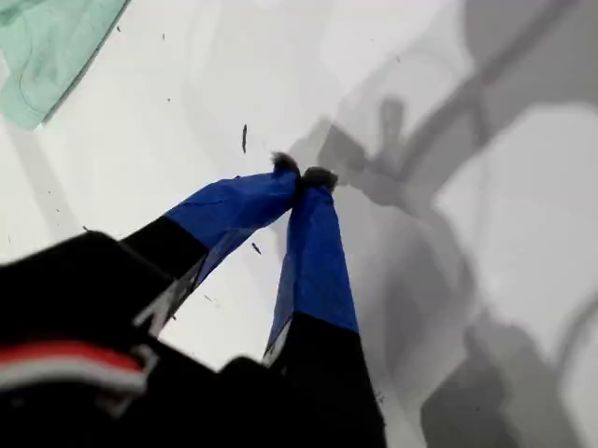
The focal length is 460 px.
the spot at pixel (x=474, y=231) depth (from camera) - 6.0 in
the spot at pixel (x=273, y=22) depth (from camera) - 7.0 in
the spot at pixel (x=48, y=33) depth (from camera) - 10.1 in
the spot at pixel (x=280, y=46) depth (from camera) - 7.0 in
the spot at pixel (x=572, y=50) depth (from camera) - 5.0 in
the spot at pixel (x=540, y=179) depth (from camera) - 5.4 in
